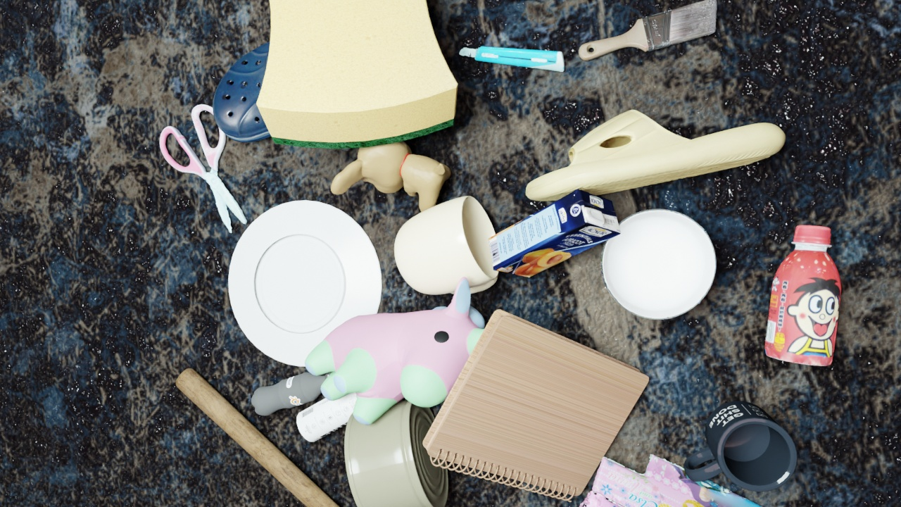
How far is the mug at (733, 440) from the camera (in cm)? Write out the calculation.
Opposite edges: (684, 464), (796, 464)
Real span parallel to the image plane ≈ 11.5 cm
Apparent span = 796 − 684 = 112 px
Focal length ≈ 650 px
Distance = focal length × real span ÷ apparent span = 650 × 11.5 ÷ 112 = 66.7 cm
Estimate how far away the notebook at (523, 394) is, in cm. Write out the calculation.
Opposite edges: (572, 340), (494, 482)
Real span parallel to the image plane ≈ 16.9 cm
Apparent span = √((572 − 494)² + (482 − 340)²) = 162 px
Distance = focal length × real span ÷ apparent span = 650 × 16.9 ÷ 162 = 67.8 cm
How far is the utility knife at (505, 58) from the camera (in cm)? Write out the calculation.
Opposite edges: (461, 49), (564, 62)
Real span parallel to the image plane ≈ 12.0 cm
Apparent span = √((564 − 461)² + (62 − 49)²) = 104 px
Distance = focal length × real span ÷ apparent span = 650 × 12.0 ÷ 104 = 75.0 cm
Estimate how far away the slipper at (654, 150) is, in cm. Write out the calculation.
Opposite edges: (526, 186), (785, 133)
Real span parallel to the image plane ≈ 27.2 cm
Apparent span = √((785 − 526)² + (186 − 133)²) = 264 px
Distance = focal length × real span ÷ apparent span = 650 × 27.2 ÷ 264 = 67.0 cm
